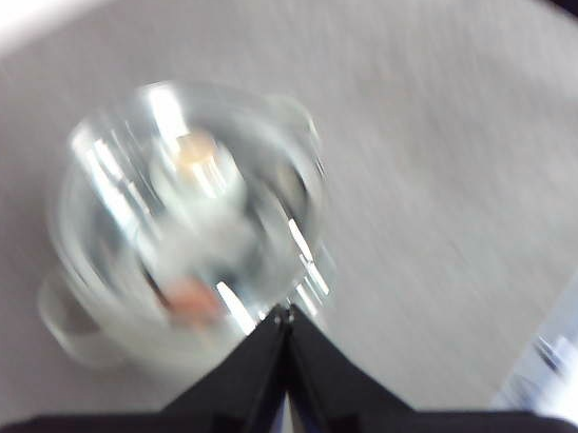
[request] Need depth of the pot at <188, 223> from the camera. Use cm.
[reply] Close to 39.0 cm.
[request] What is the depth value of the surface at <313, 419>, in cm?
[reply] It's about 8.3 cm away.
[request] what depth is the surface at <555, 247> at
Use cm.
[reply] Looks like 59.7 cm.
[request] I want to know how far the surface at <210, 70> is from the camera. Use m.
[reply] Roughly 0.729 m from the viewpoint.
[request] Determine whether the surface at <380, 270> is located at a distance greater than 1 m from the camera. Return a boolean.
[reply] False
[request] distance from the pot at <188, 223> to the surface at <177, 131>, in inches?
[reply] Best guess: 5.1 in.
